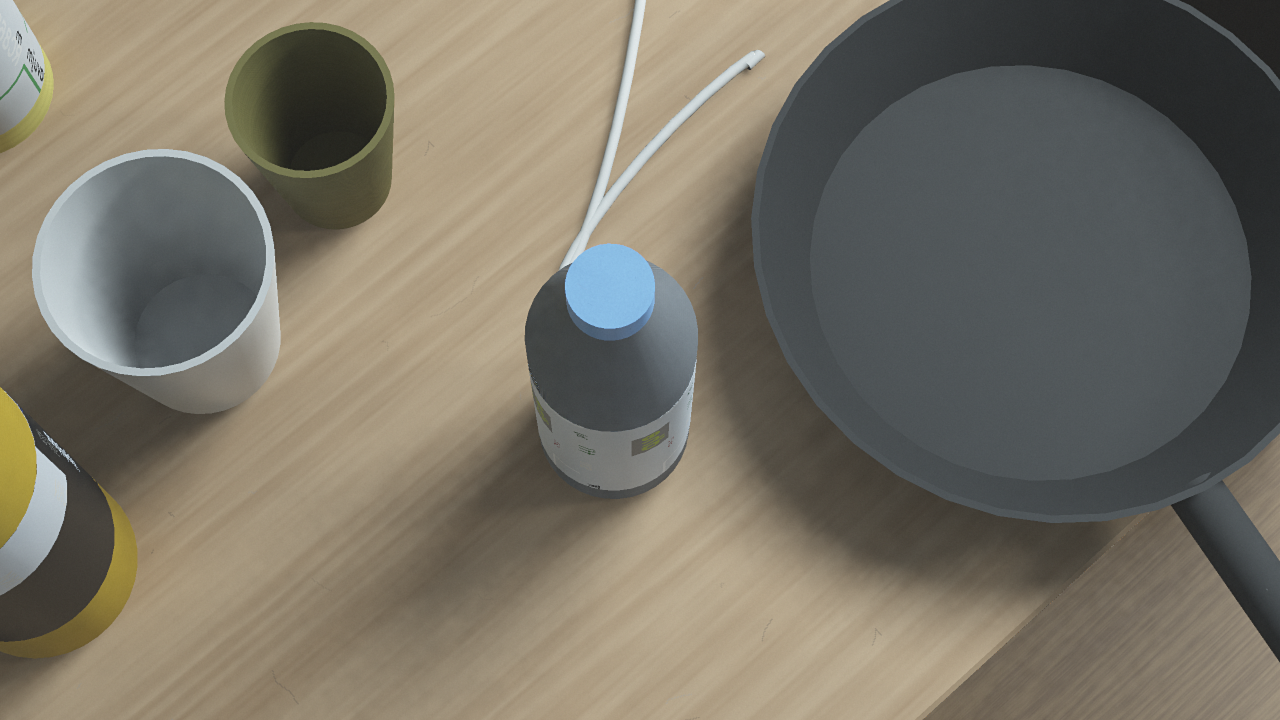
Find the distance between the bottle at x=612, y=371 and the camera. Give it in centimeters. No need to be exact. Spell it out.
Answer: Seventy-two centimetres.
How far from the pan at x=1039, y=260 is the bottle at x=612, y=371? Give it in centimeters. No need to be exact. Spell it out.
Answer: Twenty-four centimetres.
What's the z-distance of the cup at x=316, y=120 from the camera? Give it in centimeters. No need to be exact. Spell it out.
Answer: Eighty-eight centimetres.
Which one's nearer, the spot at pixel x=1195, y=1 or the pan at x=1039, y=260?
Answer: The pan at x=1039, y=260.
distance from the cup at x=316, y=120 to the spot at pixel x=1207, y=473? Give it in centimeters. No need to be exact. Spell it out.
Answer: Thirty-nine centimetres.
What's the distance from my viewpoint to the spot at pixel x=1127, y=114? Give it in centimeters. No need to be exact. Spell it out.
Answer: Ninety centimetres.
